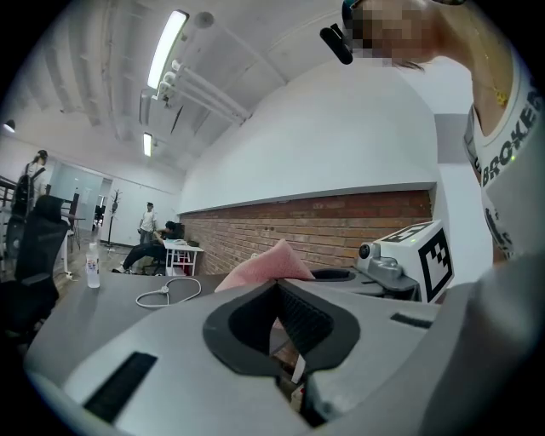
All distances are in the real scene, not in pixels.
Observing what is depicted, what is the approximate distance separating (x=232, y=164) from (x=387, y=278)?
1858mm

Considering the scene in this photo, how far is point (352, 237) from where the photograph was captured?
70.1cm

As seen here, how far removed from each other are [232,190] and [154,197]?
13.815 feet

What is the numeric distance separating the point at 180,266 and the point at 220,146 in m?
2.567

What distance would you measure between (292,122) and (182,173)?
4917 mm

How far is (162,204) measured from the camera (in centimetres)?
373.2

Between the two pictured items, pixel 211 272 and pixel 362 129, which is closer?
pixel 362 129

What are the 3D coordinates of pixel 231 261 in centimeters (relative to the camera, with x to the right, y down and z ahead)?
(-50.3, 54.5, 144.1)

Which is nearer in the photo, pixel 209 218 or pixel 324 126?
pixel 324 126

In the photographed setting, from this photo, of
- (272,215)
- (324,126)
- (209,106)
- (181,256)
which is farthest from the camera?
(181,256)

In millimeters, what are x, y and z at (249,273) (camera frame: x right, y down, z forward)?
(-23, 56, 118)

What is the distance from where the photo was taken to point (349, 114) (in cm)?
70.1

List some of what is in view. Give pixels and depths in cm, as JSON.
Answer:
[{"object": "cloth", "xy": [260, 268], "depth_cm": 11.7}]

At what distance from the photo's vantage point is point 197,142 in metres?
2.811

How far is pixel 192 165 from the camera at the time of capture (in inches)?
148.75

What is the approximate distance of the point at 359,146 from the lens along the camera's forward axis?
63.8cm

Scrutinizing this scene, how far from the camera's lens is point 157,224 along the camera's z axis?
141.75 inches

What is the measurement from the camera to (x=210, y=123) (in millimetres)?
2231
